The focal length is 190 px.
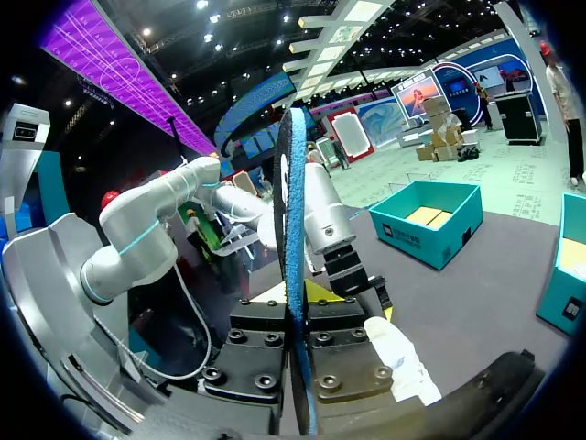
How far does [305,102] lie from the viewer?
308.69 inches

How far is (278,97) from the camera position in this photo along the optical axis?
22.549 ft

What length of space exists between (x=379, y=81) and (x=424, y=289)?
9.894m

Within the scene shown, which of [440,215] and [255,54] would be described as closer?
[440,215]

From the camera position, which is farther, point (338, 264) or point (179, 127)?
point (179, 127)

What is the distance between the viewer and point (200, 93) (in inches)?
232.22

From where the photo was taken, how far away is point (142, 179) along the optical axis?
488.2 centimetres

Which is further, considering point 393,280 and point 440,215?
point 440,215

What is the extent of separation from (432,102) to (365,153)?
5001 mm

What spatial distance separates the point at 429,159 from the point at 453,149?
2.805 ft

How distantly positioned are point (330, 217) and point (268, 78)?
8.349 m

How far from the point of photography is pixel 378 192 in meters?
3.613

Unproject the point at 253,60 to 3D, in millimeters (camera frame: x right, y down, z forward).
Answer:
(-1603, -5476, 5364)

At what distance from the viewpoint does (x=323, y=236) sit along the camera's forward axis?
353 mm

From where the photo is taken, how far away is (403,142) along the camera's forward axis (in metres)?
6.176

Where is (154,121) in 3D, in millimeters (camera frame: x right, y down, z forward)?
(-5491, -3437, 5375)

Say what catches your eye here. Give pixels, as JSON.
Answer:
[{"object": "insole", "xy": [295, 258]}]

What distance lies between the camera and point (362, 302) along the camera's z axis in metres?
0.509
